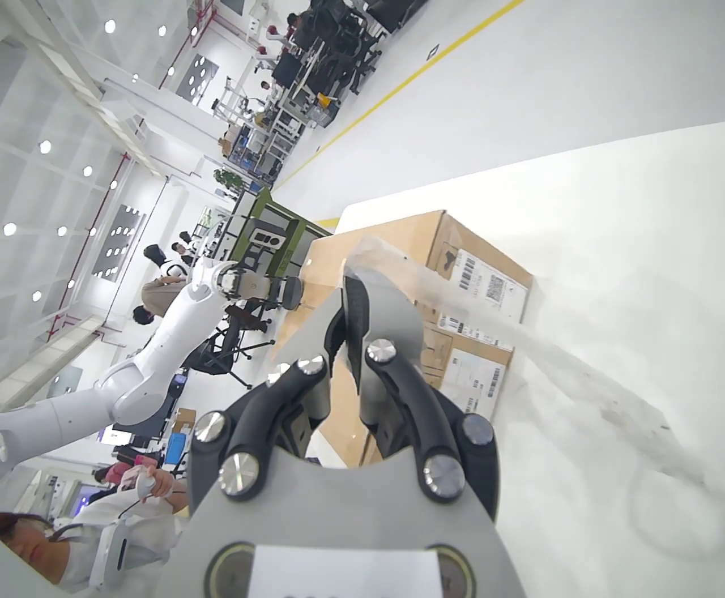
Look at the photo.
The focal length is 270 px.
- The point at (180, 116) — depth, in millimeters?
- around 4791 mm
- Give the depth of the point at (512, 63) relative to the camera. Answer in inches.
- around 58.6 in
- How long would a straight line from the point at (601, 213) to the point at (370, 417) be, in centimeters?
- around 33.7 cm
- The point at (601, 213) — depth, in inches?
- around 10.4 in
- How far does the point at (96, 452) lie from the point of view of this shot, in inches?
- around 160.9 in
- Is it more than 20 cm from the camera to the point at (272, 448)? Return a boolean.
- false
